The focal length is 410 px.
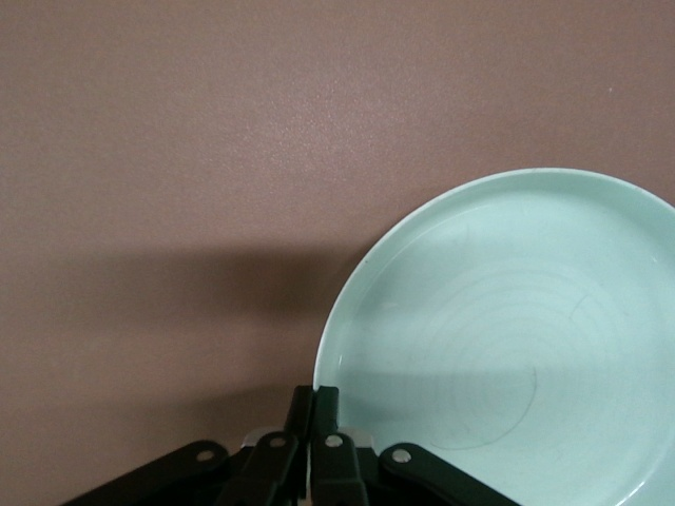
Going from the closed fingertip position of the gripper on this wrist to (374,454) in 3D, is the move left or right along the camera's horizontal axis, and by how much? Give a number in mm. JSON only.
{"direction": "right", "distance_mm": 20}

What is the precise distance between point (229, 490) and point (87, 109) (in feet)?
0.47

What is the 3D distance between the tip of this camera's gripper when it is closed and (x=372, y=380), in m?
0.03

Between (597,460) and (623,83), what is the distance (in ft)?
0.52

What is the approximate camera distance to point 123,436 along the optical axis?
0.17m

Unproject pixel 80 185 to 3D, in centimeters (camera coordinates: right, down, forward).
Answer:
(-9.9, -2.8, 15.5)

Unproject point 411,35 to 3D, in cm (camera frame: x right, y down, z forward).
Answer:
(2.7, -8.6, 15.7)

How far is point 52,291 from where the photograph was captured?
6.26 inches

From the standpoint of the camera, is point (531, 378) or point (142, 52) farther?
point (531, 378)

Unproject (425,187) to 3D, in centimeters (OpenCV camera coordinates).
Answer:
(3.4, -2.8, 16.4)

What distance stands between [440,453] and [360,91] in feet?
0.49

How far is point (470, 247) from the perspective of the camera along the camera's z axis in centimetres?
16.0

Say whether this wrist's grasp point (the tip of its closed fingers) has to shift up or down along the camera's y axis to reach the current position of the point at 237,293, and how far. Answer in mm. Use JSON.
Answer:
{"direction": "up", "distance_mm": 48}

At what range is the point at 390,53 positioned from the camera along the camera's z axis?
15.7 cm

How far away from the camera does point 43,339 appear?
0.528 ft

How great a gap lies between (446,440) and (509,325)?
2.16 inches

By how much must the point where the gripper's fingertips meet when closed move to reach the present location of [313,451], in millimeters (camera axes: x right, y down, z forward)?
(3, -8, -51)

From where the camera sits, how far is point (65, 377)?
0.16 metres

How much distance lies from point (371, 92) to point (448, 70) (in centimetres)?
3.2

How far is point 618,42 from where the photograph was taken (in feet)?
0.53

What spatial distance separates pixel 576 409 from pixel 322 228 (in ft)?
0.44

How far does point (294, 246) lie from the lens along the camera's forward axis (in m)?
0.16

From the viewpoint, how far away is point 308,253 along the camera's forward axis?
164 millimetres
